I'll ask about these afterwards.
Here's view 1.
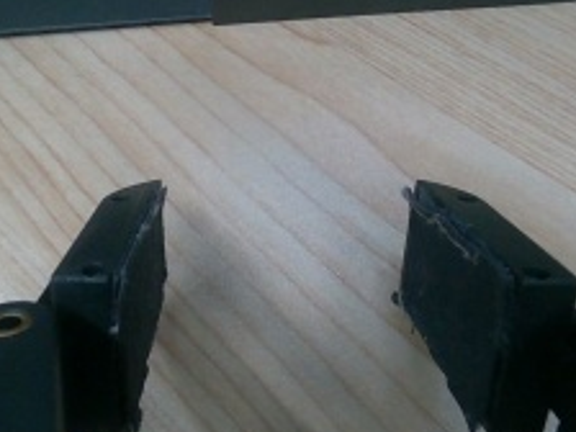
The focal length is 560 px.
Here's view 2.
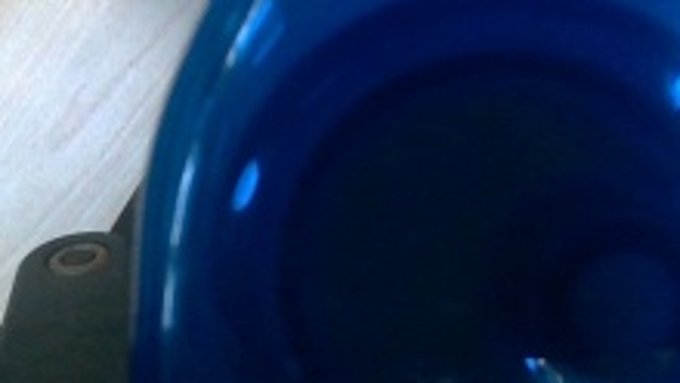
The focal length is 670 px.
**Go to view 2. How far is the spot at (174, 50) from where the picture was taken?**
approx. 19.2 cm

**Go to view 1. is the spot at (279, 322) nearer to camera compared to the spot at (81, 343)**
no

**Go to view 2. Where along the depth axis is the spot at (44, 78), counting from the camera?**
approx. 19.4 cm

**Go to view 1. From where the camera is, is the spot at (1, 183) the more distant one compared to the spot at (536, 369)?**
yes

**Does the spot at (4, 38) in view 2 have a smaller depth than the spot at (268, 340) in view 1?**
no

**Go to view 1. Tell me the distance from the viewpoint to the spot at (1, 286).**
approx. 11.1 cm

